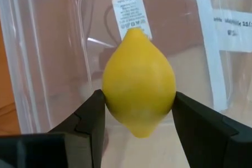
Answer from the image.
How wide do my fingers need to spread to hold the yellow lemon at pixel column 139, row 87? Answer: Best guess: 0.044 m.
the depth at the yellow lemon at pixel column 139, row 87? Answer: 0.092 m.
